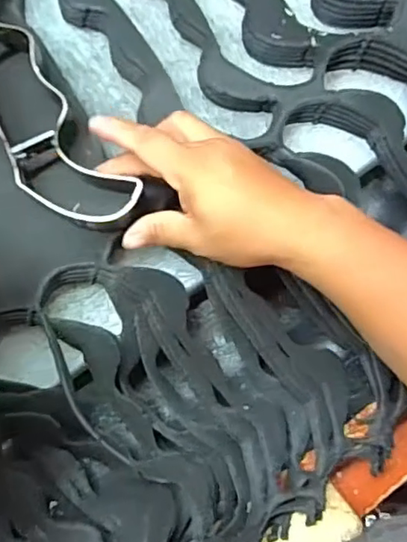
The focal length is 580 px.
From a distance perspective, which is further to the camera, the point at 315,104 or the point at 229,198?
the point at 315,104

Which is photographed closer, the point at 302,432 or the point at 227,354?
the point at 302,432

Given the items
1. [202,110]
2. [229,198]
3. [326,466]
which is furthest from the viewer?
[202,110]

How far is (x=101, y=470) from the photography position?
43.1 centimetres

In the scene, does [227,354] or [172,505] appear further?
[227,354]

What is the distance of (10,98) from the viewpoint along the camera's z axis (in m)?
0.43

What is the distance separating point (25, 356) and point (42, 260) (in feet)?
0.23

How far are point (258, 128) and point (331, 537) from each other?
0.29m

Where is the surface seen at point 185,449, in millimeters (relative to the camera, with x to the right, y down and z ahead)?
(-12, 125, 404)

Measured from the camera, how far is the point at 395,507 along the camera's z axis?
1.620ft

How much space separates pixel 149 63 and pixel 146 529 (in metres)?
0.32

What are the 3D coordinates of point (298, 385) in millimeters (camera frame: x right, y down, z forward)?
(67, 81, 402)

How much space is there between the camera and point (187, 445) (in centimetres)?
40.4

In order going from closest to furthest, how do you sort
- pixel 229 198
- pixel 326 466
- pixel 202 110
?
1. pixel 229 198
2. pixel 326 466
3. pixel 202 110

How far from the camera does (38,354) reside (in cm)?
42.5

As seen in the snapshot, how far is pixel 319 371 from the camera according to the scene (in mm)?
407

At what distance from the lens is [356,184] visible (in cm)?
41.3

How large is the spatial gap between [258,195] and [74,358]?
0.593ft

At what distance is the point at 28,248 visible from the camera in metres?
0.41

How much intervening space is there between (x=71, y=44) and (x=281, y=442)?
0.34 m

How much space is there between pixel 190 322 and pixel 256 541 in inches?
6.47

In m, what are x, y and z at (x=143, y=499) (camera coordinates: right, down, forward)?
(-0.041, 0.158, 0.401)

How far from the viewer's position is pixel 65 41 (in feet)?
1.49
